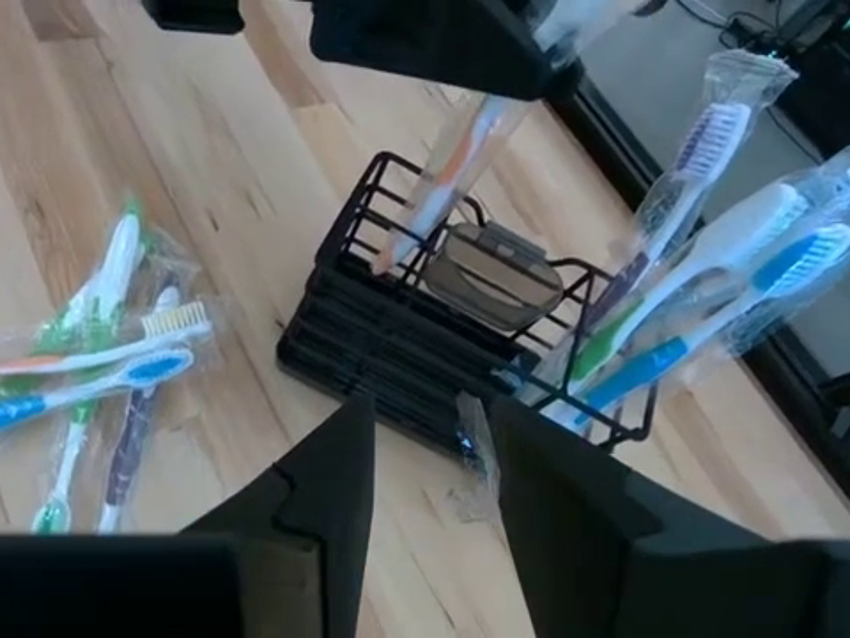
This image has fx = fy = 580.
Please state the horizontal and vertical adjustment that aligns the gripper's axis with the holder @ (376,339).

Move the gripper 0.5 inches left and 1.6 inches down.

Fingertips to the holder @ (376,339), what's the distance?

About 5.8 inches straight-line.

